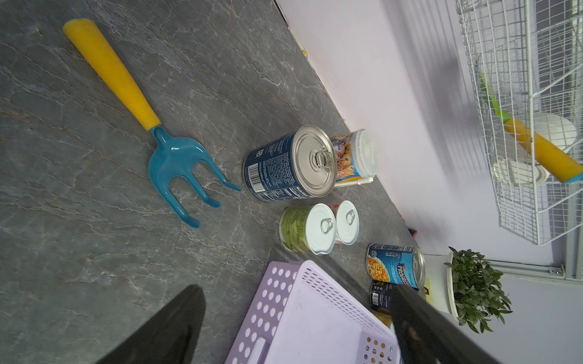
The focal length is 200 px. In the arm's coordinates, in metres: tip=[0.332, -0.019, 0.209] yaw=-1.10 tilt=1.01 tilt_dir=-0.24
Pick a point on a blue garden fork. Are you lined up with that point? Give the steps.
Blue garden fork: pixel (179, 153)
Going straight down, the gripper lands at: (169, 257)
Offset right in the picture ~ -0.006 m, after correcting for the viewing angle (in raw pixels, the point is right of the landing spot)
Offset up in the picture ~ 0.110 m
Picture right, in the arm's axes = (cos(yaw), sin(yaw)) = (cos(-1.10), sin(-1.10)) = (0.454, -0.891)
Picture up, in the arm's axes = (-sin(yaw), cos(yaw)) = (0.891, 0.454)
Move = offset right * picture right + offset up * picture up = -0.006 * (0.454, -0.891) + 0.110 * (0.891, 0.454) = (0.095, 0.055) m
New position = tip + move = (0.332, -0.019) + (0.095, 0.055) = (0.427, 0.036) m
Distance to move = sqrt(0.095**2 + 0.055**2) = 0.110 m
Lined up (within 0.02 m)? 0.110 >= 0.02, so no
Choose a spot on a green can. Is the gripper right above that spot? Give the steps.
Green can: pixel (306, 223)
Going straight down, the gripper lands at: (169, 257)
Offset right in the picture ~ 0.156 m
Offset up in the picture ~ 0.036 m
Picture right, in the arm's axes = (cos(yaw), sin(yaw)) = (cos(-1.10), sin(-1.10)) = (0.454, -0.891)
Picture up, in the arm's axes = (-sin(yaw), cos(yaw)) = (0.891, 0.454)
Move = offset right * picture right + offset up * picture up = 0.156 * (0.454, -0.891) + 0.036 * (0.891, 0.454) = (0.103, -0.123) m
New position = tip + move = (0.332, -0.019) + (0.103, -0.123) = (0.435, -0.142) m
Distance to move = sqrt(0.103**2 + (-0.123)**2) = 0.160 m
Lined up (within 0.02 m)? 0.160 >= 0.02, so no
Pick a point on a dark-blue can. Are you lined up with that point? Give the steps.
Dark-blue can: pixel (290, 168)
Going straight down, the gripper lands at: (169, 257)
Offset right in the picture ~ 0.082 m
Offset up in the picture ~ 0.090 m
Picture right, in the arm's axes = (cos(yaw), sin(yaw)) = (cos(-1.10), sin(-1.10)) = (0.454, -0.891)
Picture up, in the arm's axes = (-sin(yaw), cos(yaw)) = (0.891, 0.454)
Move = offset right * picture right + offset up * picture up = 0.082 * (0.454, -0.891) + 0.090 * (0.891, 0.454) = (0.117, -0.032) m
New position = tip + move = (0.332, -0.019) + (0.117, -0.032) = (0.449, -0.051) m
Distance to move = sqrt(0.117**2 + (-0.032)**2) = 0.121 m
Lined up (within 0.02 m)? 0.121 >= 0.02, so no
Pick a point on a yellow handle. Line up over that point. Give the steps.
Yellow handle: pixel (82, 31)
Going straight down, the gripper lands at: (169, 257)
Offset right in the picture ~ -0.100 m
Offset up in the picture ~ 0.193 m
Picture right, in the arm's axes = (cos(yaw), sin(yaw)) = (cos(-1.10), sin(-1.10)) = (0.454, -0.891)
Picture up, in the arm's axes = (-sin(yaw), cos(yaw)) = (0.891, 0.454)
Move = offset right * picture right + offset up * picture up = -0.100 * (0.454, -0.891) + 0.193 * (0.891, 0.454) = (0.127, 0.177) m
New position = tip + move = (0.332, -0.019) + (0.127, 0.177) = (0.459, 0.158) m
Distance to move = sqrt(0.127**2 + 0.177**2) = 0.218 m
Lined up already (within 0.02 m)? 0.218 >= 0.02, so no
